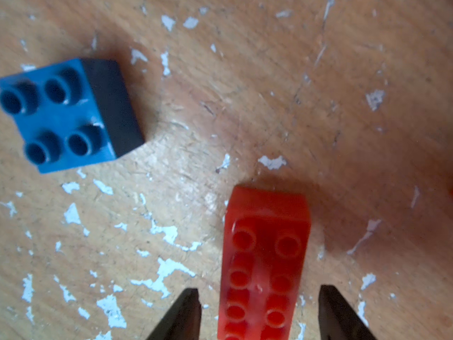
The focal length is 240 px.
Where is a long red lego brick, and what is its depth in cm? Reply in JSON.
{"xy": [265, 269], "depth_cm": 8.8}
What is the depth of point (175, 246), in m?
0.117
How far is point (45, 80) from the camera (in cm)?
7.4
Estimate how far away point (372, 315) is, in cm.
12.2
